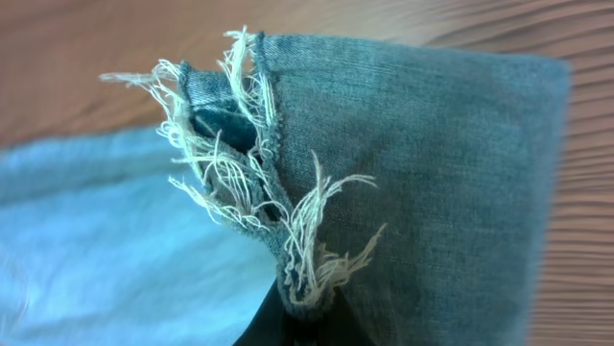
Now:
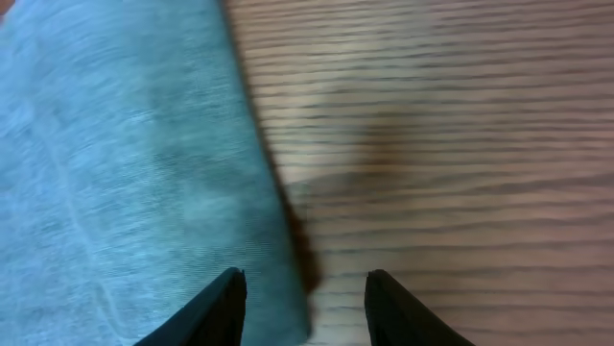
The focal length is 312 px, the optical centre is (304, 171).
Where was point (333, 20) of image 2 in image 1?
out of view
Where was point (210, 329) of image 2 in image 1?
on the gripper
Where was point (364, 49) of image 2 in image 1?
out of view
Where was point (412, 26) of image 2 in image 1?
out of view
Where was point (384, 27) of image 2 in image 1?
out of view
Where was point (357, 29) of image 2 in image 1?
out of view
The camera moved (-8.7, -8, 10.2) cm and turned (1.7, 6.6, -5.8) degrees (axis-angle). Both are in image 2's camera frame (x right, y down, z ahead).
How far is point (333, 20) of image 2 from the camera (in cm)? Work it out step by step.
Same point in image 1: out of view, so can't triangulate
Estimated depth ≈ 13.5 cm
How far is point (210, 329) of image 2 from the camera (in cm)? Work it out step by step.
Same point in image 1: it moves with the camera, so can't triangulate
Estimated depth ≈ 6.6 cm
